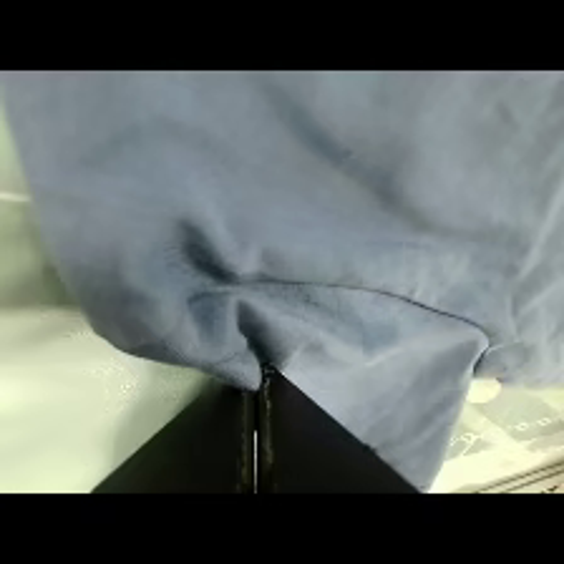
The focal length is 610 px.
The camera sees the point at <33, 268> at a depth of 13.5 centimetres.
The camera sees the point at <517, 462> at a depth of 46.1 centimetres.
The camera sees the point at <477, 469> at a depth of 41.9 centimetres.
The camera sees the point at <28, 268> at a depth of 13.5 centimetres.
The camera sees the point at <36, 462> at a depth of 17.9 centimetres.
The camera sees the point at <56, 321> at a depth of 14.8 centimetres.
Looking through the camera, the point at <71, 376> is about 16.3 centimetres away.
